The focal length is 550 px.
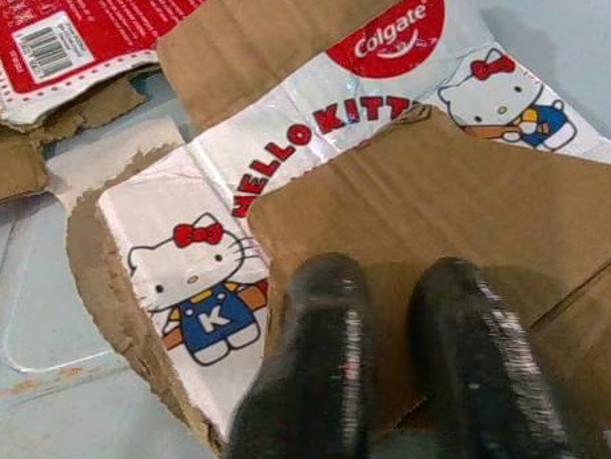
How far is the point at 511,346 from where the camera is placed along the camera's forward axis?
0.220 ft

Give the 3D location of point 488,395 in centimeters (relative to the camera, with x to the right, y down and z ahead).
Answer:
(2.2, 2.0, 6.2)

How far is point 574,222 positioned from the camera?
0.109 meters

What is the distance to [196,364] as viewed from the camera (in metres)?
0.108

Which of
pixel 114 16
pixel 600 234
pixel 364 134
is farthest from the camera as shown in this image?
pixel 114 16

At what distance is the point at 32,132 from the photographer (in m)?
0.160

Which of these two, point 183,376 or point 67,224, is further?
point 67,224

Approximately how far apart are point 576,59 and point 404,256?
99 mm

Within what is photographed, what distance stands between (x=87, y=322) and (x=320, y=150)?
6.7cm

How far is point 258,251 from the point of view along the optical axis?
123 mm

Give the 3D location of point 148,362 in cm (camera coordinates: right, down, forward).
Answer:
(-3.1, 2.7, 11.2)

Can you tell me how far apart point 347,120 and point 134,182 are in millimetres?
56

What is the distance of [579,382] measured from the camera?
95 mm

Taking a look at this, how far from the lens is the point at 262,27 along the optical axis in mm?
156

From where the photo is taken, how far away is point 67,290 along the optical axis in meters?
0.131

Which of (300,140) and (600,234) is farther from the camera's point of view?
(300,140)

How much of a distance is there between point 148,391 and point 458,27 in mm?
121

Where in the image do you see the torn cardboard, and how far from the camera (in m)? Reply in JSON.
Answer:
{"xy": [482, 199], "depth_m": 0.119}
